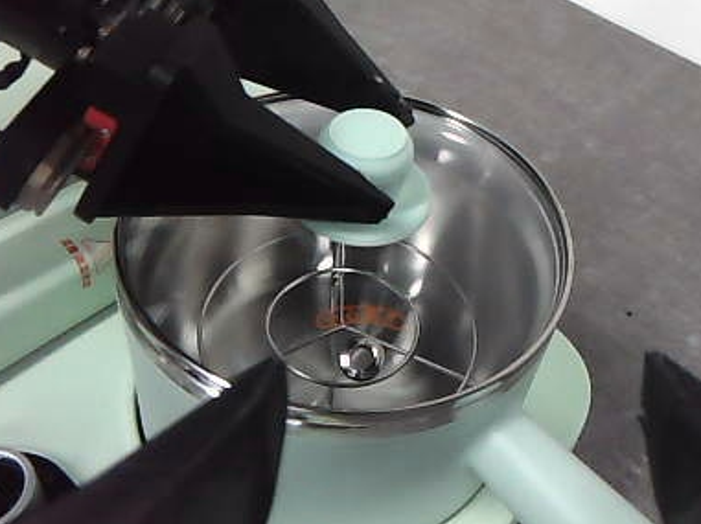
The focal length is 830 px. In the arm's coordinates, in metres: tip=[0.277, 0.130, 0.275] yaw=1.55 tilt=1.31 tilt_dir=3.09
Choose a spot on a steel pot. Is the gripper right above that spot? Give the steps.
Steel pot: at (409, 342)
Going straight down, the gripper lands: below the image
Offset right in the image ~ -0.001 m
Offset up in the image ~ 0.137 m
Image right, in the arm's axes = (cos(yaw), sin(yaw)) = (cos(1.55), sin(1.55)) = (0.021, 1.000)
Image up, in the arm's axes = (-sin(yaw), cos(yaw)) = (-1.000, 0.021)
Move = offset right * image right + offset up * image up = -0.001 * (0.021, 1.000) + 0.137 * (-1.000, 0.021) = (-0.137, 0.002) m
New position = tip + move = (0.277, 0.130) + (-0.137, 0.002) = (0.140, 0.132) m
Distance to move = sqrt((-0.137)**2 + 0.002**2) = 0.137 m
Lined up (within 0.02 m)? 0.137 >= 0.02, so no
